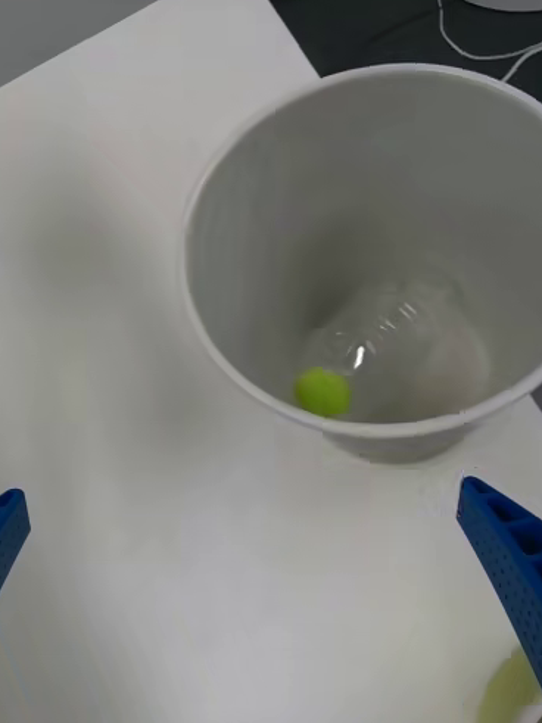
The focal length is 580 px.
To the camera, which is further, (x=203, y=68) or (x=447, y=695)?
(x=203, y=68)

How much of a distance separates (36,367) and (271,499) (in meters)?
0.279

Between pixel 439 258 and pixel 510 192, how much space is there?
11.5 cm

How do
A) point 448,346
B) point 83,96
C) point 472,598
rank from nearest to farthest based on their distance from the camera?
point 472,598, point 448,346, point 83,96

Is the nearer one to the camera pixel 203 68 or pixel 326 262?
pixel 326 262

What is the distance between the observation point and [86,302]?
595 millimetres

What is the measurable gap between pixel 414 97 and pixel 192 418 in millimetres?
324

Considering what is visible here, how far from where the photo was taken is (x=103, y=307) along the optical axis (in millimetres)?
589

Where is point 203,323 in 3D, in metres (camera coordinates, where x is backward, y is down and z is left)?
(-0.292, -0.020, 0.034)

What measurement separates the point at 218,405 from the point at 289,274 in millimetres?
152

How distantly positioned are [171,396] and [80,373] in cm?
10.3

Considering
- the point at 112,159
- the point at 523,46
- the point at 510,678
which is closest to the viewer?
the point at 510,678

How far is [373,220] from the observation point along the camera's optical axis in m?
0.429

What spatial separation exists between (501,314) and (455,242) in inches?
2.57

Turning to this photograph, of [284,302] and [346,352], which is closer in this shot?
[284,302]

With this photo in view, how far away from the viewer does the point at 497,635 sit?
42.0cm

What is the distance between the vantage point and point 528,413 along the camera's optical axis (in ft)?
1.523

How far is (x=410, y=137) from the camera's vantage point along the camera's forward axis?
350 millimetres

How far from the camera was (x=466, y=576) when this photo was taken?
0.436 m

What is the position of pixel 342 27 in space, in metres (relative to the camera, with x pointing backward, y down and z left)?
(-1.676, -0.995, -0.213)

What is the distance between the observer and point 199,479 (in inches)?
19.92

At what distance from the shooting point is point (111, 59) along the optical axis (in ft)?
2.365

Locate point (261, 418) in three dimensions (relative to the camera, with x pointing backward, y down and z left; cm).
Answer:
(-51.2, 5.0, 0.9)
